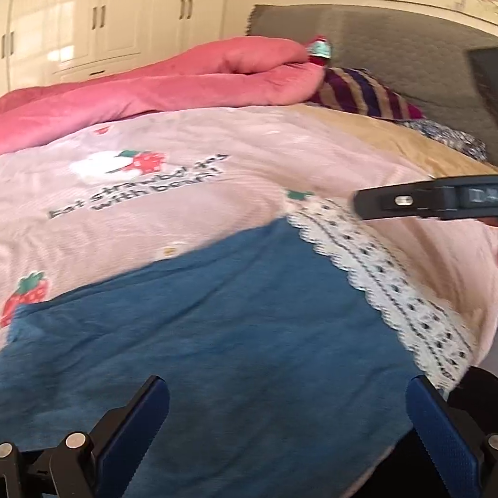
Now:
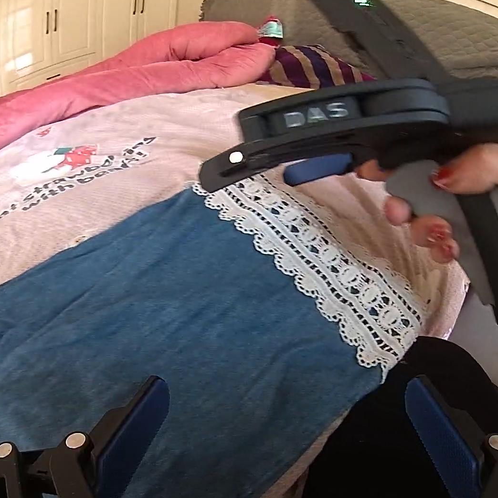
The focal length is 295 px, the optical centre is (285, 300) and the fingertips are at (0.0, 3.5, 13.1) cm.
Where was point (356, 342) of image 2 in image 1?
[426, 369]
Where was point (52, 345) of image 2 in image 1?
[163, 356]
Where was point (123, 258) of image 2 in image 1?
[231, 279]
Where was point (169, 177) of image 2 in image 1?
[251, 199]
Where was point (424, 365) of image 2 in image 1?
[472, 390]
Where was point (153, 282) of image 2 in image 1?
[265, 306]
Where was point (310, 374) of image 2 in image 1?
[393, 393]
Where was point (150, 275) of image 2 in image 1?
[262, 299]
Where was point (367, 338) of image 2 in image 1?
[434, 366]
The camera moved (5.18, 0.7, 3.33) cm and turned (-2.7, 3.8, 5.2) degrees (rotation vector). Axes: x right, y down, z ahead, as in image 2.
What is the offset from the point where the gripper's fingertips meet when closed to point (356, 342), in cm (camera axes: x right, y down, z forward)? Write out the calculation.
Same point in image 1: (426, 369)
Lens distortion: too large to triangulate
Estimated depth ≈ 16.6 cm
Right of the camera ≈ 4.1 cm
Down from the camera ≈ 2.5 cm
From the fingertips = (right, down, depth) − fingertips = (4.1, 2.5, 16.6) − (0.0, 3.5, 13.1) = (4.1, -1.0, 3.5) cm
Between the fingers? no
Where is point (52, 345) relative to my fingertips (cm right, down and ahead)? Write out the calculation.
Same point in image 1: (163, 356)
Lens distortion: too large to triangulate
Estimated depth ≈ 13.2 cm
Right of the camera ≈ -13.8 cm
Down from the camera ≈ 2.7 cm
From the fingertips = (right, down, depth) − fingertips = (-13.8, 2.7, 13.2) − (0.0, 3.5, 13.1) = (-13.8, -0.8, 0.1) cm
Between the fingers? no
